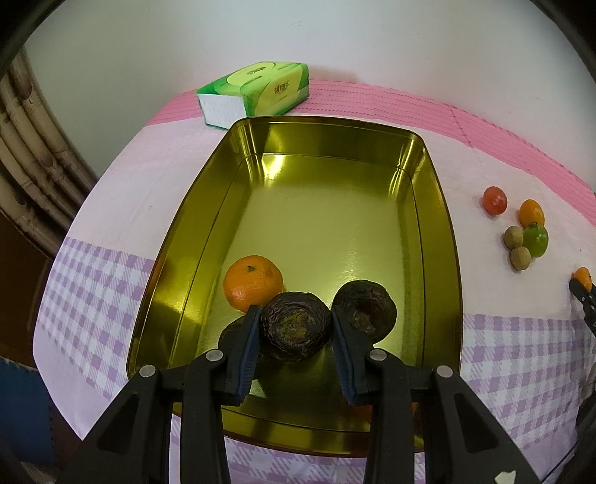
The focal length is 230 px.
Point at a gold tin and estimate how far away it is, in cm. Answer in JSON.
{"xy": [436, 209], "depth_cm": 14.0}
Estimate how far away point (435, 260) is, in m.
0.14
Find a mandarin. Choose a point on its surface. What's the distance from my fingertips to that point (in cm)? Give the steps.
Where the fingertips would meet: at (296, 312), depth ≈ 13.1 cm
Mandarin: at (253, 281), depth ≈ 13.3 cm
Forward = object depth - fingertip depth = 13.3 - 13.1 = 0.2 cm
Right of the fingertips ≈ -2.5 cm
Down from the fingertips ≈ -1.8 cm
Straight-line distance = √(forward² + right² + down²) = √(0.2² + (-2.5)² + (-1.8)²) = 3.1 cm
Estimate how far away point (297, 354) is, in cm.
10.5
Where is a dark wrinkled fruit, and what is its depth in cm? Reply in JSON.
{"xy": [296, 326], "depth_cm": 10.6}
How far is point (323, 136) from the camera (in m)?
0.20
